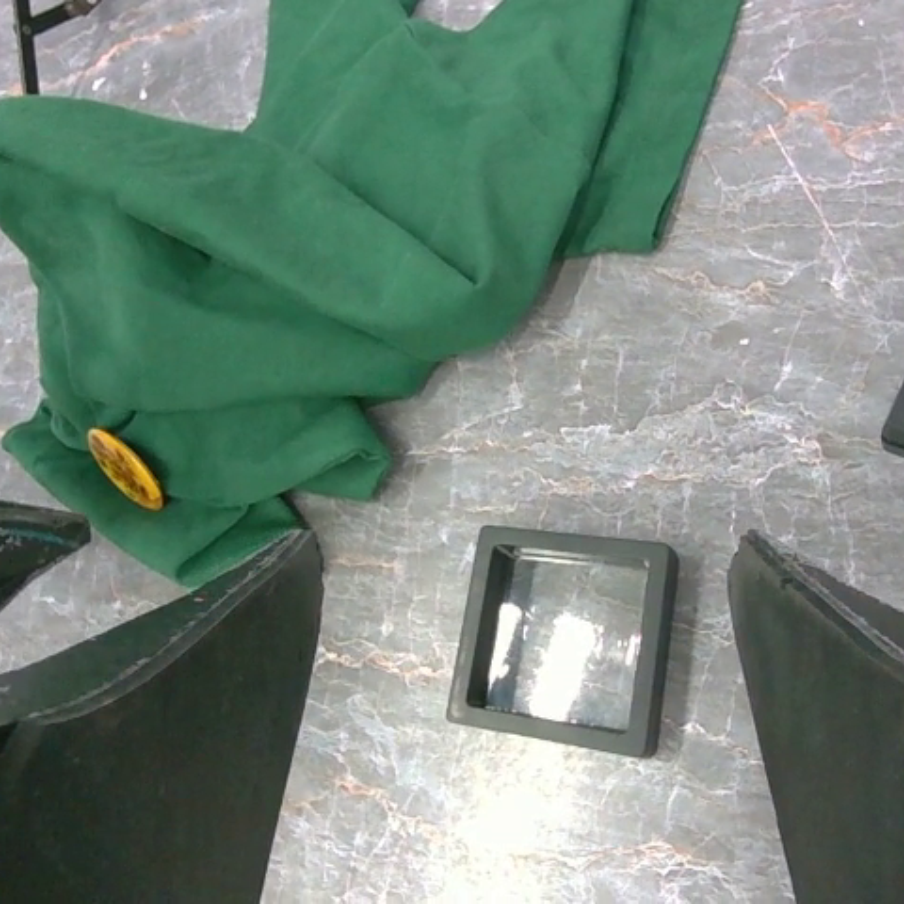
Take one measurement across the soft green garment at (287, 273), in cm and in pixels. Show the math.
Actual span ≈ 31.3 cm
Opposite edges: (42, 363), (699, 125)
Apparent span = √((699 - 42)² + (363 - 125)²) = 699 px
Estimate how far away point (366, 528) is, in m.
0.337
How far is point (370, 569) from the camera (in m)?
0.330
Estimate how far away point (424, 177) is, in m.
0.352
